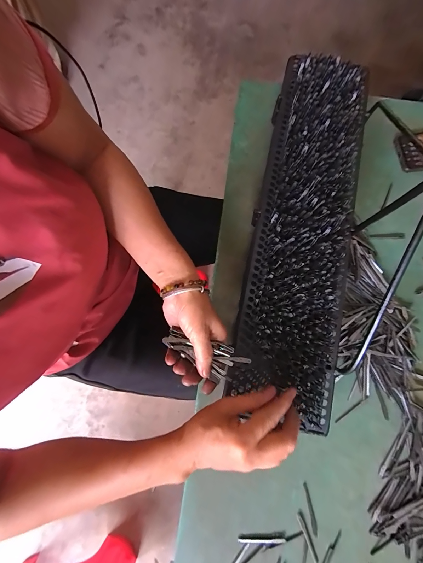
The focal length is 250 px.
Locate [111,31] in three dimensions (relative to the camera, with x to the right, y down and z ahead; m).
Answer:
(-0.541, -1.375, 1.403)

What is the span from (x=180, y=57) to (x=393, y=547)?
1.89 m

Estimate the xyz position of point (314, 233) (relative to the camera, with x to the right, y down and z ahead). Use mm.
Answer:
(151, -70, 358)

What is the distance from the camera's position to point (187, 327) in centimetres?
30.2

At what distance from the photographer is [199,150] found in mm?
1200

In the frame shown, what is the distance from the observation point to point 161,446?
27.8 cm

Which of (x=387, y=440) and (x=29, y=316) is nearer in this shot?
(x=29, y=316)

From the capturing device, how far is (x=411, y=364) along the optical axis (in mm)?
394

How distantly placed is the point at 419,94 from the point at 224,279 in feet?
1.81

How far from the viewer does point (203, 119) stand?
1220mm

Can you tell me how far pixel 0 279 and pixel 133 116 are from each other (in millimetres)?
1363

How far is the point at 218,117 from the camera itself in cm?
120.9

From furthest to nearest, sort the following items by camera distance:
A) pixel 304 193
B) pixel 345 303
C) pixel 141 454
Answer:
pixel 345 303 > pixel 304 193 > pixel 141 454

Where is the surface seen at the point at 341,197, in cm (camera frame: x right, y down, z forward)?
(19.8, -12.7, 37.0)

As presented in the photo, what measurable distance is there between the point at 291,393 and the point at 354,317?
20.8 centimetres

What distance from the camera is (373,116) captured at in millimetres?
479

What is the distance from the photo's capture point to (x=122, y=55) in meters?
1.38

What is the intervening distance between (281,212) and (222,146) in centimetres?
99.5

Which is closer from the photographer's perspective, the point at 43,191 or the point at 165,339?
the point at 43,191

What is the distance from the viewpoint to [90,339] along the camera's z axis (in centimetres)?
39.4

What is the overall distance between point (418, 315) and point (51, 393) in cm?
115.5

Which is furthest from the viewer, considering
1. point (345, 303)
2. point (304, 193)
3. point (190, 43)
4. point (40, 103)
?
point (190, 43)

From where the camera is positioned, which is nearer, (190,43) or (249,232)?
(249,232)
